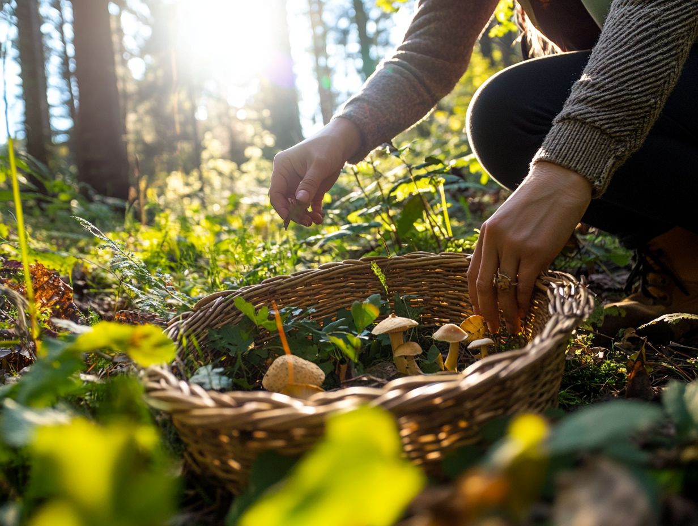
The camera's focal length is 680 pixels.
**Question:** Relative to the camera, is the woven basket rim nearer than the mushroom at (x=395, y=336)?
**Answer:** Yes

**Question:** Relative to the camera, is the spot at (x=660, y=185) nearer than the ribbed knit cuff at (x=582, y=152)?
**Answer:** No

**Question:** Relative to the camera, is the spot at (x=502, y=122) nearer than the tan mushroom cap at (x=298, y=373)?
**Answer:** No

